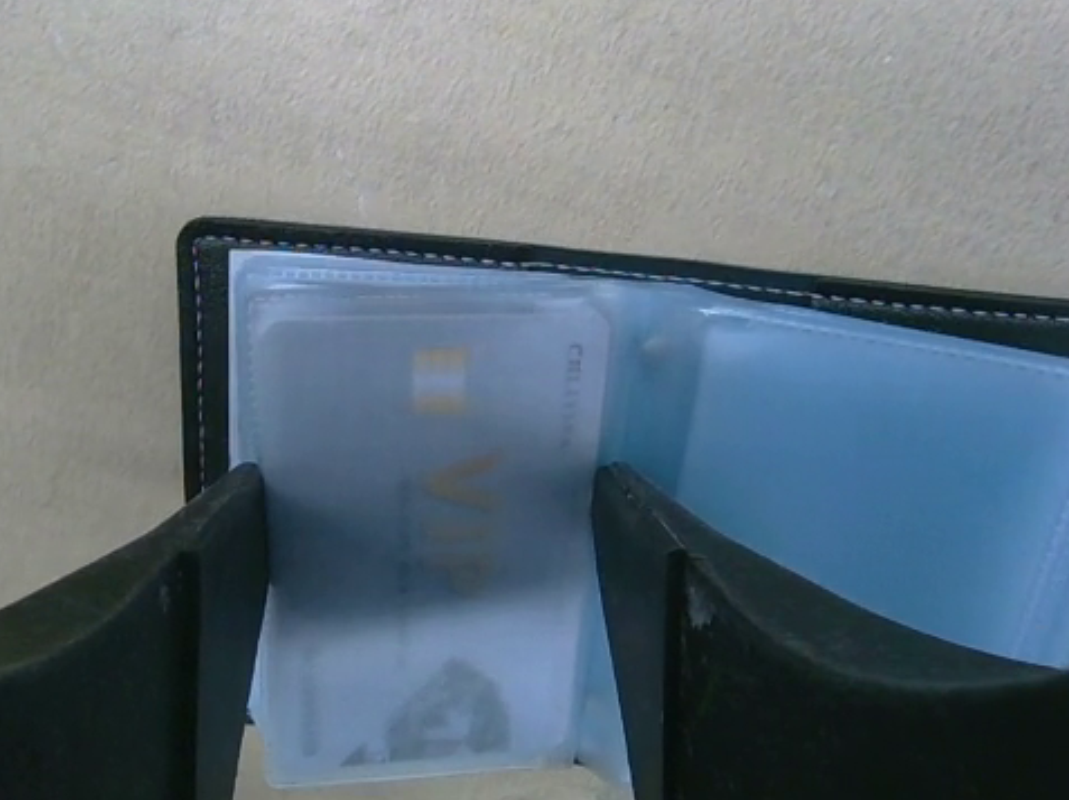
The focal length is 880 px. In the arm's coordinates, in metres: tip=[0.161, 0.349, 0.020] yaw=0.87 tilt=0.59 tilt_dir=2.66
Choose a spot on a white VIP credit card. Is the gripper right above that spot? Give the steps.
White VIP credit card: at (422, 433)
Going straight down, the gripper lands at: (433, 484)
Gap right in the image ≈ 0.000 m
Gap up in the image ≈ 0.012 m
Image right, in the arm's axes = (cos(yaw), sin(yaw)) = (cos(0.87), sin(0.87)) = (0.645, 0.764)
Image up, in the arm's axes = (-sin(yaw), cos(yaw)) = (-0.764, 0.645)
Move = gap right · image right + gap up · image up = 0.000 · (0.645, 0.764) + 0.012 · (-0.764, 0.645) = (-0.009, 0.008) m
Goal = tip + move = (0.161, 0.349) + (-0.009, 0.008) = (0.152, 0.357) m
Length of the move = √((-0.009)² + 0.008²) = 0.012 m
Lined up (within 0.02 m)? 0.012 < 0.02, so yes
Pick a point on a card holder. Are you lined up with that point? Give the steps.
Card holder: at (951, 480)
Going straight down, the gripper lands at: (433, 484)
Gap right in the image ≈ 0.082 m
Gap up in the image ≈ 0.005 m
Image right, in the arm's axes = (cos(yaw), sin(yaw)) = (cos(0.87), sin(0.87)) = (0.645, 0.764)
Image up, in the arm's axes = (-sin(yaw), cos(yaw)) = (-0.764, 0.645)
Move = gap right · image right + gap up · image up = 0.082 · (0.645, 0.764) + 0.005 · (-0.764, 0.645) = (0.049, 0.066) m
Goal = tip + move = (0.161, 0.349) + (0.049, 0.066) = (0.210, 0.415) m
Length of the move = √(0.049² + 0.066²) = 0.082 m
Lined up (within 0.02 m)? 0.082 ≥ 0.02, so no
